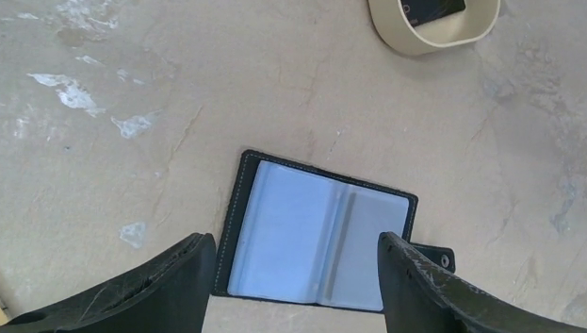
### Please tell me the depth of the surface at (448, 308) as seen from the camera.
Maybe 76 millimetres.

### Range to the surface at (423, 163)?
Somewhere near 347 millimetres.

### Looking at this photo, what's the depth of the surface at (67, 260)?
It's about 253 millimetres away.

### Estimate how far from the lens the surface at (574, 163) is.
Its depth is about 421 millimetres.

